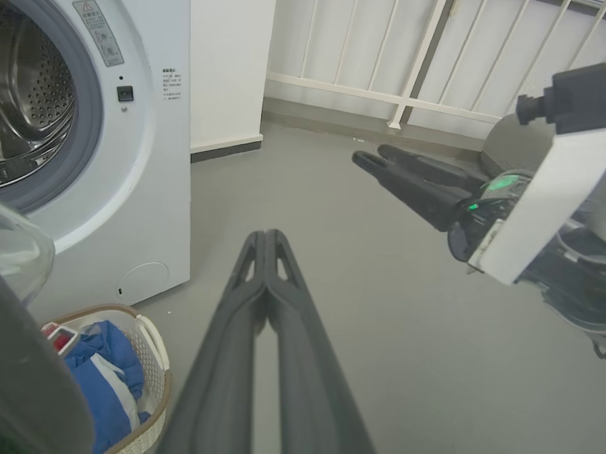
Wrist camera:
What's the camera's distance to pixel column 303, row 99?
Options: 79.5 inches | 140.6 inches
79.5 inches
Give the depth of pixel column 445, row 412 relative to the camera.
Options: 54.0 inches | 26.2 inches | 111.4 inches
26.2 inches
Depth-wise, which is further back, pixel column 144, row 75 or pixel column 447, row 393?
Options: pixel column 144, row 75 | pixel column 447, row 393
pixel column 447, row 393
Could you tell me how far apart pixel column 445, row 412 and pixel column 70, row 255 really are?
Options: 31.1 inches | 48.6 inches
31.1 inches
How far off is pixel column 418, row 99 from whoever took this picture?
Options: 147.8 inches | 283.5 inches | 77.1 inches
77.1 inches
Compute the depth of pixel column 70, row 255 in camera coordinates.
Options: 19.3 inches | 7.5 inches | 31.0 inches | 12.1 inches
19.3 inches
